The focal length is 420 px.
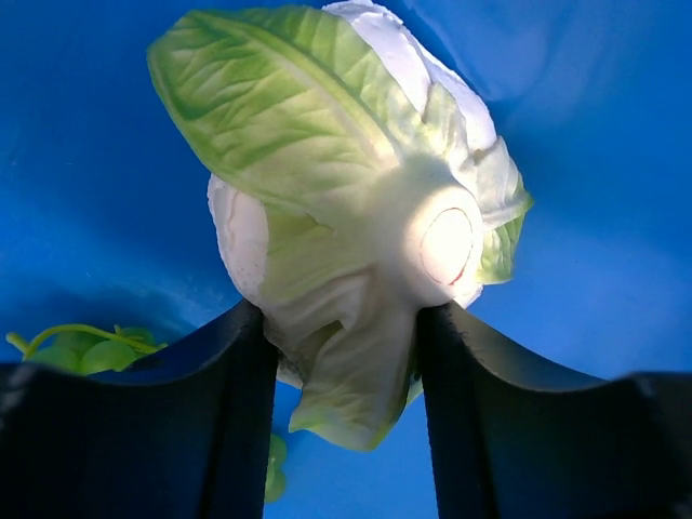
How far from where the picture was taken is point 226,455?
8.3cm

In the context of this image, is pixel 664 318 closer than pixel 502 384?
No

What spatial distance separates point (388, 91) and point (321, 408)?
0.090m

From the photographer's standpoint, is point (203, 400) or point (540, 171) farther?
point (540, 171)

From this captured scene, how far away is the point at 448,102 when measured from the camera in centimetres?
12.5

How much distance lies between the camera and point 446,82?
5.26 inches

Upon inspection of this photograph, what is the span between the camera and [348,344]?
113mm

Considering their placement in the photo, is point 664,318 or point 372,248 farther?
point 664,318

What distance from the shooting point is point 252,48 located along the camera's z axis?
0.105m

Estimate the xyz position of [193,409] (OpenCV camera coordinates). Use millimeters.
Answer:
(-25, 26, 66)

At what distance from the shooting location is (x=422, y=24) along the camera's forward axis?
147 millimetres

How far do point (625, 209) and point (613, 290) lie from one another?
0.043 metres

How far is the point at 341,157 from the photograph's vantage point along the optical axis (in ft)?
0.339

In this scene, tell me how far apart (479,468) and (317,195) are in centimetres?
6.9

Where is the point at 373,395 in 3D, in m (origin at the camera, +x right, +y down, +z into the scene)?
(0.008, 0.042, 0.117)

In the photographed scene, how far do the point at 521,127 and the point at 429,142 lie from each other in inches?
2.81

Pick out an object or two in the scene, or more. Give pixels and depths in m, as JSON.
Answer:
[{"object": "white cauliflower", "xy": [346, 216], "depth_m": 0.104}]

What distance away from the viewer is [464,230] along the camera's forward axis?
0.114 metres
